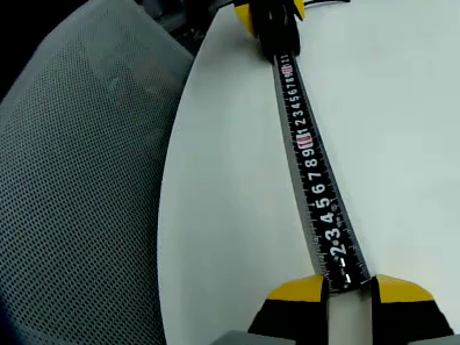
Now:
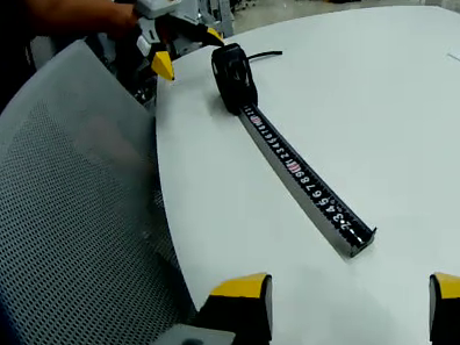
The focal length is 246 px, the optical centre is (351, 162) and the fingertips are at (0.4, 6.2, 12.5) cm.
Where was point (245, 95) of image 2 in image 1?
[284, 40]
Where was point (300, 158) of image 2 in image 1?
[316, 130]
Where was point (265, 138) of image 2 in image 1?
[287, 95]
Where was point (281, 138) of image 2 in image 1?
[305, 99]
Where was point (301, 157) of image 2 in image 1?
[317, 129]
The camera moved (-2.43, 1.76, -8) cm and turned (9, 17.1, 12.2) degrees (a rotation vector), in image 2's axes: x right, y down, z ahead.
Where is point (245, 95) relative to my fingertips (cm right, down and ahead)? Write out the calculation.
Same point in image 1: (284, 40)
Lens distortion: noticeable, but triangulation still works here
With the camera's turn undone = (284, 40) rotated by (-9, -17.1, -12.2) degrees = (179, 97)
Disparity in x = 179 - 245 = -66 px
Pixels from centre = 179 - 351 = -172 px
Depth = (focal length * move right - pixels from centre * move ahead) / disparity = (246 * (-2.43) - (-172) * (-8)) / (-66) = (-597.78 - 1376) / (-66) = -1973.78 / (-66) = 29.9 cm
Right of the camera ≈ -14.3 cm
Down from the camera ≈ -8.9 cm
Offset = (right, down, depth) - fingertips = (-14.3, -8.9, 29.9) - (0.4, 6.2, 12.5) = (-14.7, -15.1, 17.4) cm
Between the fingers? no
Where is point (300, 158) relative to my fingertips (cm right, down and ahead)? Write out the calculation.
Same point in image 1: (316, 130)
Lens distortion: small
With the camera's turn undone = (316, 130) rotated by (-9, -17.1, -12.2) degrees = (234, 185)
Disparity in x = 234 - 300 = -66 px
Pixels from centre = 234 - 351 = -117 px
Depth = (focal length * move right - pixels from centre * move ahead) / disparity = (246 * (-2.43) - (-117) * (-8)) / (-66) = (-597.78 - 936) / (-66) = -1533.78 / (-66) = 23.2 cm
Right of the camera = (x - centre x) * depth / focal length = (300 - 351) * 23.2 / 246 = -4.8 cm
Down from the camera = (y - centre y) * depth / focal length = (158 - 162) * 23.2 / 246 = -0.4 cm
Offset = (right, down, depth) - fingertips = (-4.8, -0.4, 23.2) - (0.4, 6.2, 12.5) = (-5.2, -6.6, 10.7) cm
Between the fingers? no
